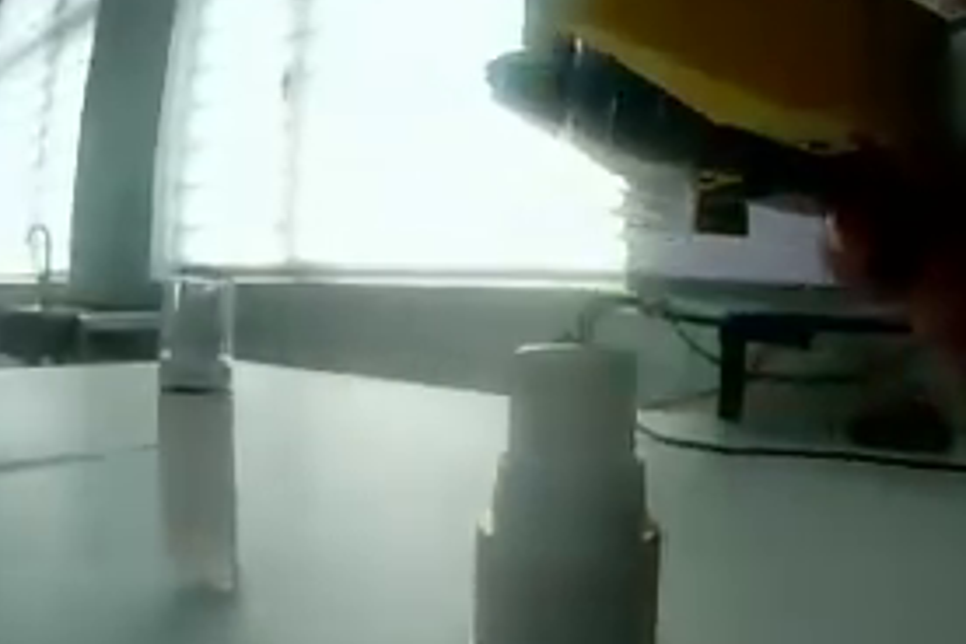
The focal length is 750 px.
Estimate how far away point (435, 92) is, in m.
1.590
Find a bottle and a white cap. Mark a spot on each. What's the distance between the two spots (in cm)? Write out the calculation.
Bottle: pixel (197, 309), depth ≈ 26.1 cm
White cap: pixel (572, 544), depth ≈ 8.8 cm
Difference in the image plane ≈ 13.1 cm
Depth difference = 26.1 - 8.8 = 17.3 cm
Total distance = √(difference in the image plane² + depth difference²) = √(13.1² + 17.3²) = 21.7 cm
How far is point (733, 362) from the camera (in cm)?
100.5
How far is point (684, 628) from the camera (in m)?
0.266
